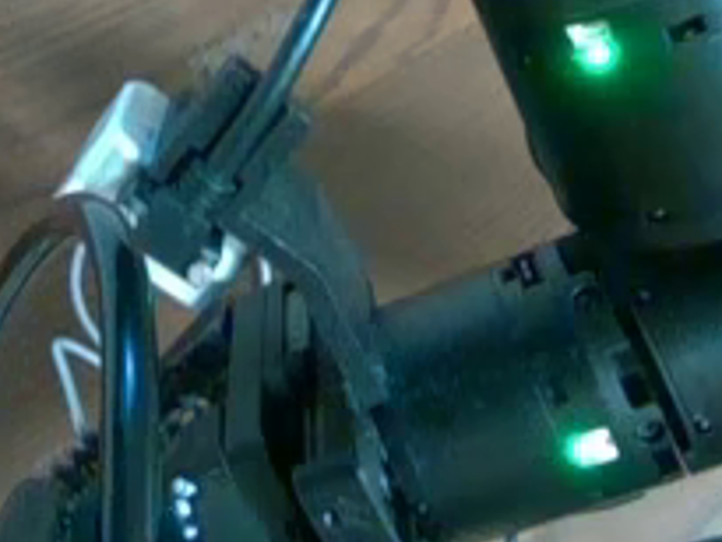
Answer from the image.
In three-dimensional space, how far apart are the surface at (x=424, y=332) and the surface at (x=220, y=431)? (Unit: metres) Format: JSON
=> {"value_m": 0.049}
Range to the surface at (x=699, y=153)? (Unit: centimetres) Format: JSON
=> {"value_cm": 21.3}
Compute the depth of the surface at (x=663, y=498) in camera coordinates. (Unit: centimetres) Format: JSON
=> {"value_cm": 51.6}
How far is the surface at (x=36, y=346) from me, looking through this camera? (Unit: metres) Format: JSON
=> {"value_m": 0.398}
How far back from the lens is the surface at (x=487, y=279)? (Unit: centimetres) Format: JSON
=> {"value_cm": 26.2}
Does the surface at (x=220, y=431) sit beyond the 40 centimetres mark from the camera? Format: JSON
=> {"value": false}
